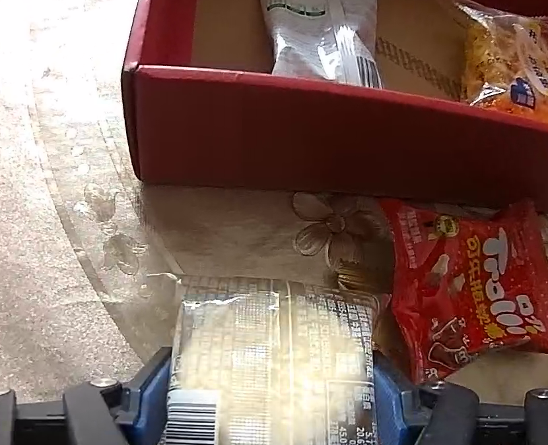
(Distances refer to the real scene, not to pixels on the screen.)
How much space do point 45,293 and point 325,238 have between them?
11.6 centimetres

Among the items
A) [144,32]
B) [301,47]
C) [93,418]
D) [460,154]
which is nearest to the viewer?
[93,418]

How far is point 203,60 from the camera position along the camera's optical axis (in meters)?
0.233

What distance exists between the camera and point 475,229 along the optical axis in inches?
7.51

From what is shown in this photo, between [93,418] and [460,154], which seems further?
[460,154]

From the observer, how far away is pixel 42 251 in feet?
0.590

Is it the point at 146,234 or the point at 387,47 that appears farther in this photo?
the point at 387,47

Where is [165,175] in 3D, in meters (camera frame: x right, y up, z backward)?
(-0.043, 0.019, -0.194)

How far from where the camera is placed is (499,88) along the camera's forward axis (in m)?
0.225

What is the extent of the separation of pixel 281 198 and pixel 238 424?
0.365 ft

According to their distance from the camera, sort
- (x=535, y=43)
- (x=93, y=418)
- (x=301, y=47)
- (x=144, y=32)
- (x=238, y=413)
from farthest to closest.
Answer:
1. (x=535, y=43)
2. (x=301, y=47)
3. (x=144, y=32)
4. (x=238, y=413)
5. (x=93, y=418)

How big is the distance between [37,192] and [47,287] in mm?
42

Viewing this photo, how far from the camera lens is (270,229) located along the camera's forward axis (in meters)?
0.203

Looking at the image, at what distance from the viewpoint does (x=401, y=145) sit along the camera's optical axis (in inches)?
7.04

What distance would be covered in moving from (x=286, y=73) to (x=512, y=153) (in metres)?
0.099

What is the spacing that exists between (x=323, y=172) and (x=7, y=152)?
0.454 feet

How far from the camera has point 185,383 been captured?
0.402 ft

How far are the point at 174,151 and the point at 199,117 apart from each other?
0.024 meters

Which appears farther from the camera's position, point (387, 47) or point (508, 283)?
point (387, 47)

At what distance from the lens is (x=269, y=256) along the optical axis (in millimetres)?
198

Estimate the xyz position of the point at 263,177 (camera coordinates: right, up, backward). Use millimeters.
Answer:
(-4, 18, -197)

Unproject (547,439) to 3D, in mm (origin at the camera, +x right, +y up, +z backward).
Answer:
(49, -38, -71)

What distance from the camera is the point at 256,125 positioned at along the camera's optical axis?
166mm
